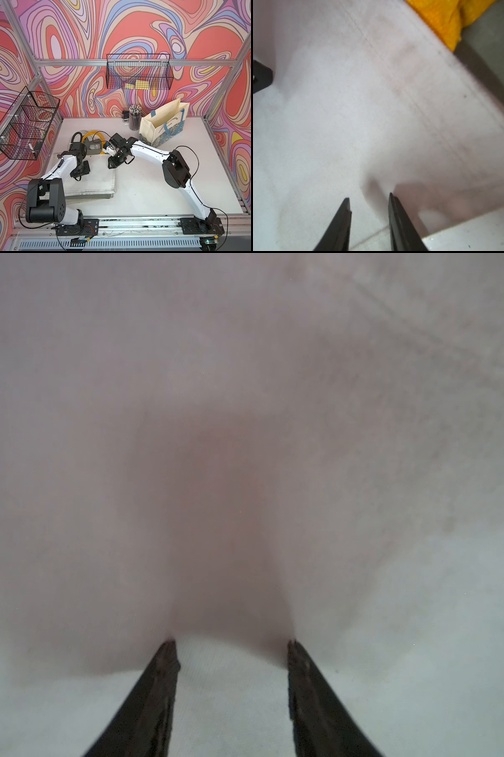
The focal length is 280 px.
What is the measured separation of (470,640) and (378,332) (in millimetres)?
92

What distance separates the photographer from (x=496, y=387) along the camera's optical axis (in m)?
0.08

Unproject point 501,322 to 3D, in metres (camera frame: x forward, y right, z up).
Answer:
(0.072, 0.060, 0.041)

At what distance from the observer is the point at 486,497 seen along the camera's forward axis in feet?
0.28

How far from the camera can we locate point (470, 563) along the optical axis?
0.293ft

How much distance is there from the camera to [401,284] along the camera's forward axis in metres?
0.07

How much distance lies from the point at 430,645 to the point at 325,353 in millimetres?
91

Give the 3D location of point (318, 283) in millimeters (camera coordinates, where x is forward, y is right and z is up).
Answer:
(70, 16, 51)

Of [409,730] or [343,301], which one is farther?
[409,730]

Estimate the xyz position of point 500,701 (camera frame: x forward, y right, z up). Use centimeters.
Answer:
(10.3, 8.3, -6.2)

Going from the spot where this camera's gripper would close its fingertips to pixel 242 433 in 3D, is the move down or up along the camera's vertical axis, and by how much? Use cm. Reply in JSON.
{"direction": "up", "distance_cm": 6.8}

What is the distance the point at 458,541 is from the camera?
0.287 feet

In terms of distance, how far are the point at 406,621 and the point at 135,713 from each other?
8.3 cm

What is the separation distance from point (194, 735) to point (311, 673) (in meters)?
0.06

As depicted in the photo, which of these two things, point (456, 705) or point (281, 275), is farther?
point (456, 705)

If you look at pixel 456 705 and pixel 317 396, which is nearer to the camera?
pixel 317 396

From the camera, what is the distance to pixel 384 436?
3.13 inches

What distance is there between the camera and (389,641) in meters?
0.10

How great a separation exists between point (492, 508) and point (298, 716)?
0.250 feet

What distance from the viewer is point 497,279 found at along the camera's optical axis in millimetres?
70

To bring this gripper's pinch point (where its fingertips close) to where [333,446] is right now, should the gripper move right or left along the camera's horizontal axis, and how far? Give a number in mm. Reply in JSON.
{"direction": "right", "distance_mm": 30}

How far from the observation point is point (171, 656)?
9.0 centimetres

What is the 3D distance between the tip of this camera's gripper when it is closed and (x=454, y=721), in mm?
82

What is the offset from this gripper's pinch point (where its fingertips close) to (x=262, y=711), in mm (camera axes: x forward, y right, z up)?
(9, 11, -22)
